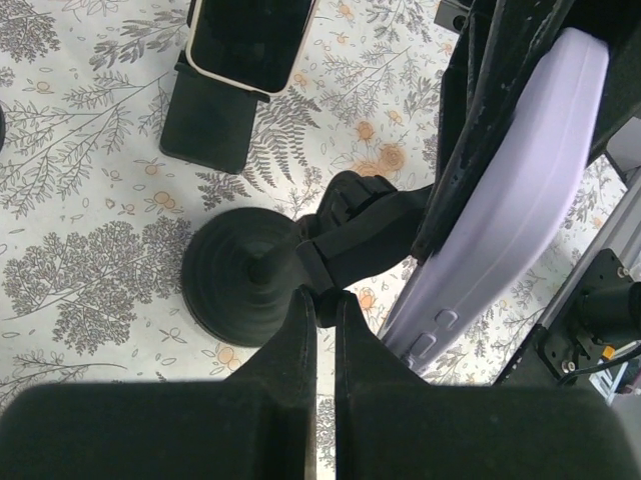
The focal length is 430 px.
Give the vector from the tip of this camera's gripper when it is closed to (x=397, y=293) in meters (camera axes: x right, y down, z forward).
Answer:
(0.069, 0.030, 0.256)

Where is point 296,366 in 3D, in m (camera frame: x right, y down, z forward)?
(-0.004, 0.024, 0.083)

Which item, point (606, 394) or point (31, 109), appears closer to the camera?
point (31, 109)

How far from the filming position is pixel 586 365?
464 mm

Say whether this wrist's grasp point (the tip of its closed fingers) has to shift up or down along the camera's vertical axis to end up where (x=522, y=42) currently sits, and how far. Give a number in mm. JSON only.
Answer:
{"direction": "up", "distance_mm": 66}

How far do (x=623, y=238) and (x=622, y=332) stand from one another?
0.188 metres

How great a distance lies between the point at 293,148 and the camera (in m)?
0.401

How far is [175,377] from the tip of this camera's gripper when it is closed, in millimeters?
210

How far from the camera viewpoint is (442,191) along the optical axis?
0.109 meters

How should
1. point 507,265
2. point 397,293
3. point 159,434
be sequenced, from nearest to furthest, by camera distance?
point 159,434 < point 507,265 < point 397,293

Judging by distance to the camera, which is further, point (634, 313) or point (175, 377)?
point (634, 313)

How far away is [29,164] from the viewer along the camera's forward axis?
31.1 cm

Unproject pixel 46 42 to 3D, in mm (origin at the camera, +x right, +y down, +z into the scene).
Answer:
(-210, -152, 338)

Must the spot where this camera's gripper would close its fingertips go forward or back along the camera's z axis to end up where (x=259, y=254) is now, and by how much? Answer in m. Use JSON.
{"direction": "forward", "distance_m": 0.207}

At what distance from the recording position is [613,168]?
2.099ft

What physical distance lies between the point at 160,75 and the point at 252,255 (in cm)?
17.1

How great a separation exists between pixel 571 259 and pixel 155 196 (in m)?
0.477

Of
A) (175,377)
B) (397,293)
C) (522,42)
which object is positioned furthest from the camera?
(397,293)

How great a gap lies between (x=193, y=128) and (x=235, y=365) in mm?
194

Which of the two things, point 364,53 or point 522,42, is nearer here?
point 522,42

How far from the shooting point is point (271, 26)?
0.975 feet

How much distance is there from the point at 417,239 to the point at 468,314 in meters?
0.030

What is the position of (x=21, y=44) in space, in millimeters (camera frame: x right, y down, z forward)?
(-224, -147, 330)

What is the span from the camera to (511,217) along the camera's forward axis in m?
0.072

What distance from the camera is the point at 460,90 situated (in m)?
0.147

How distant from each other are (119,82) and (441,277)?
34.9 centimetres

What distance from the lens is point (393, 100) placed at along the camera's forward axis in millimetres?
466
